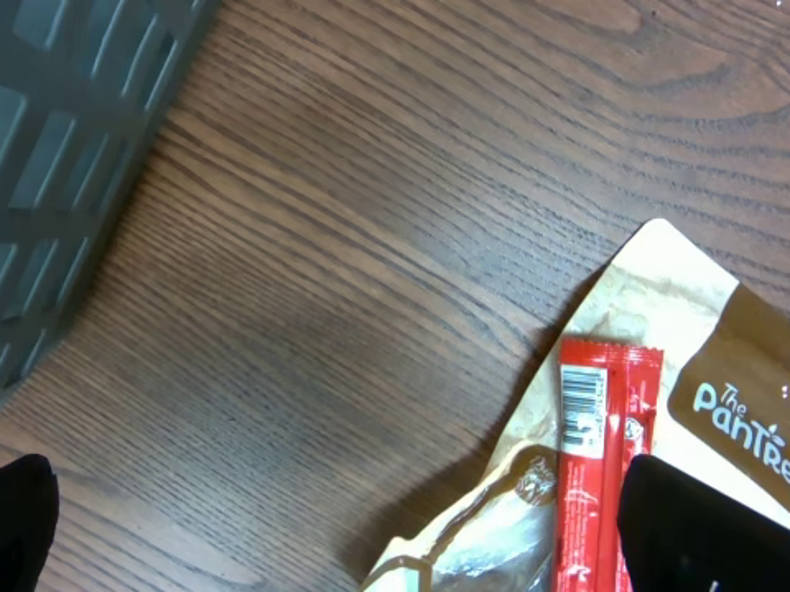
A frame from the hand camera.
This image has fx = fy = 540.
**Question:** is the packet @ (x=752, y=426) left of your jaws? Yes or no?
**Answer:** no

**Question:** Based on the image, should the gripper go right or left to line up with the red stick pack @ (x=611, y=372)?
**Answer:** right

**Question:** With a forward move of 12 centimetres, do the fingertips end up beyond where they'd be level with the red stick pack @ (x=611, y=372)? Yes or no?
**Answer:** yes

